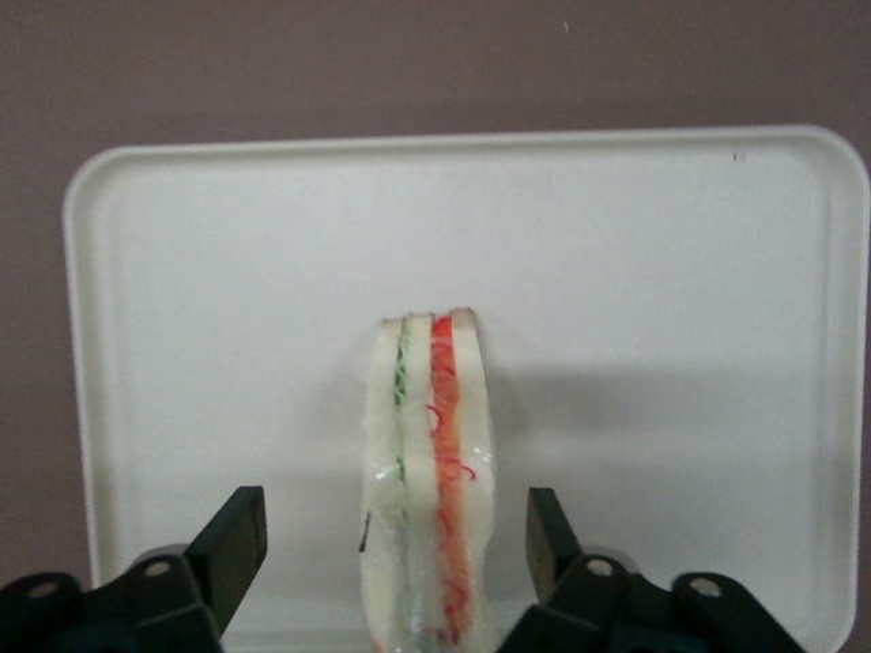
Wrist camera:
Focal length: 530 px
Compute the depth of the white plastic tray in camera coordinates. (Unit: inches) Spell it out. ten inches
